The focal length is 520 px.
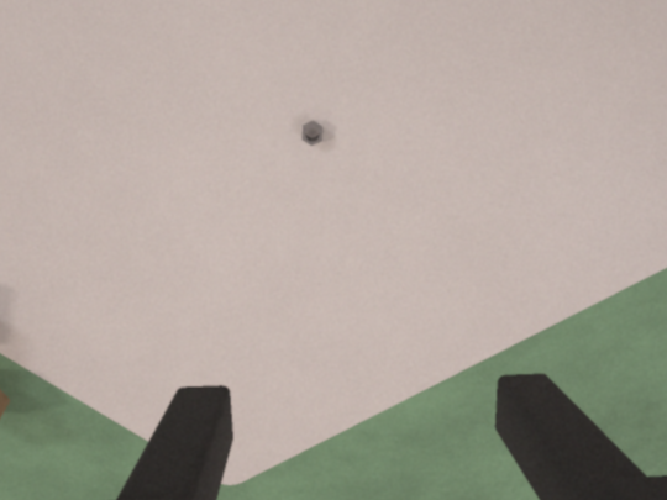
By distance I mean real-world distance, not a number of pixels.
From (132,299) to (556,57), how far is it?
25.9 centimetres

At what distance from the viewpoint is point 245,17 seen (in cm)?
22.6

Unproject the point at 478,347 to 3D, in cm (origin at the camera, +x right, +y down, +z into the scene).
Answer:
(9.7, 6.5, 34.7)

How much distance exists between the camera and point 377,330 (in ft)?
1.09

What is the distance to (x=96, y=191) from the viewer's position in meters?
0.27

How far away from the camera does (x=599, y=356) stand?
359 millimetres

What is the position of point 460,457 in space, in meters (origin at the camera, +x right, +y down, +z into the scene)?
(0.102, 0.168, 0.419)

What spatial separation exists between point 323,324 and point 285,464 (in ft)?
0.50

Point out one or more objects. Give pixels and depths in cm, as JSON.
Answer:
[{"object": "nut", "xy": [311, 140], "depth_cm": 25.5}]

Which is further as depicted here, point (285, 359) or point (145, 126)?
point (285, 359)

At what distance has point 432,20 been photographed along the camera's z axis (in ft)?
0.75

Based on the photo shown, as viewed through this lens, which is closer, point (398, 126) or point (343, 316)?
point (398, 126)

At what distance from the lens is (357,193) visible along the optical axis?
0.28 meters

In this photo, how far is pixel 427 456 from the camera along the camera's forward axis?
0.42 m

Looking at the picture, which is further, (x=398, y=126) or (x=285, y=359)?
(x=285, y=359)

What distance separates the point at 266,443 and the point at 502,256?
22.6cm

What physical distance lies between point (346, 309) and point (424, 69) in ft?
0.48

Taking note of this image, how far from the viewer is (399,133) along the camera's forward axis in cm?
25.9
